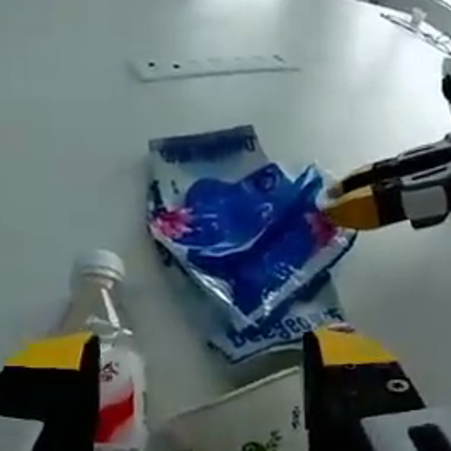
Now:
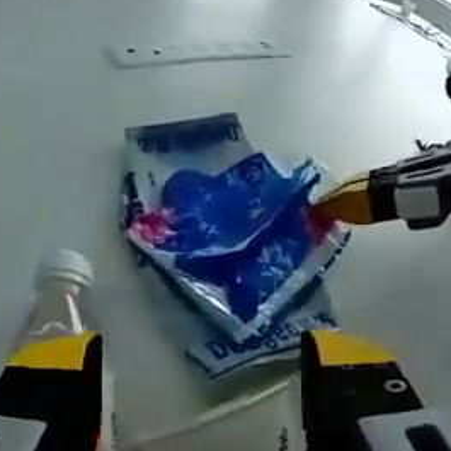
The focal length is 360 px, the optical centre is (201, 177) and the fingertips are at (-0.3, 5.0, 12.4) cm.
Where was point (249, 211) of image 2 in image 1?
[259, 215]
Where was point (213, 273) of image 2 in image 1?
[221, 269]
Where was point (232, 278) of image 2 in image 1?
[238, 273]
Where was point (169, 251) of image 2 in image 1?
[183, 244]
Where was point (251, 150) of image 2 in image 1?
[265, 160]
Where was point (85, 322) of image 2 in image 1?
[119, 314]
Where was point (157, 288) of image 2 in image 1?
[180, 283]
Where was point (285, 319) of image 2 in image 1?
[291, 312]
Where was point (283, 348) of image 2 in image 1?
[295, 338]
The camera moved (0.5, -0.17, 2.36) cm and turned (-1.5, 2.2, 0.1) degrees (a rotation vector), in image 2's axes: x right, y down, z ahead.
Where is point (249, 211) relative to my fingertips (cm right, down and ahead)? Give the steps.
Same point in image 1: (259, 215)
Lens distortion: small
With the camera's turn undone = (259, 215) rotated by (1.5, -2.2, -0.1) degrees = (245, 205)
Shift in y = 205 - 211 = -6 px, too small to triangulate
Estimated depth ≈ 24.6 cm
Right of the camera = (x - centre x) · depth / focal length = (249 - 201) · 24.6 / 360 = 3.3 cm
Down from the camera = (y - centre y) · depth / focal length = (211 - 177) · 24.6 / 360 = 2.3 cm
Offset = (right, down, depth) - fingertips = (3.3, 2.3, 24.6) - (-0.3, 5.0, 12.4) = (3.6, -2.7, 12.2) cm
If I closed now, would that point be between the fingertips? no
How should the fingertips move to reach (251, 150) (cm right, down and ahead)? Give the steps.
Same point in image 1: (265, 160)
Lens distortion: small
With the camera's turn undone = (265, 160) rotated by (1.5, -2.2, -0.1) degrees = (251, 151)
Shift in y = 151 - 150 = 1 px, too small to triangulate
Estimated depth ≈ 31.0 cm
Right of the camera = (x - centre x) · depth / focal length = (251 - 201) · 31.0 / 360 = 4.3 cm
Down from the camera = (y - centre y) · depth / focal length = (150 - 177) · 31.0 / 360 = -2.3 cm
Offset = (right, down, depth) - fingertips = (4.3, -2.3, 31.0) - (-0.3, 5.0, 12.4) = (4.6, -7.3, 18.6) cm
If I closed now, would that point be between the fingertips? no
